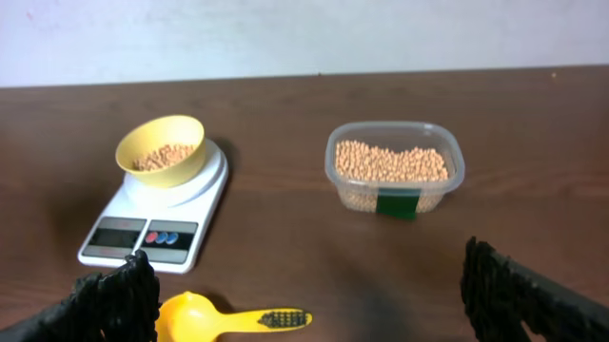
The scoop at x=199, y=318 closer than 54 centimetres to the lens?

Yes.

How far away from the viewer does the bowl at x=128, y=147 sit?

I'd estimate 43.0 centimetres.

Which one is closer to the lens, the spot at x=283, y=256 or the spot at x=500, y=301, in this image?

Looks like the spot at x=500, y=301.

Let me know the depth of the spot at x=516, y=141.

47.4 centimetres from the camera.

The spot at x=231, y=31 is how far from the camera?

The camera is 63.9 centimetres from the spot at x=231, y=31.

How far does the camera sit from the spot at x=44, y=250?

It's roughly 41.2 centimetres from the lens.

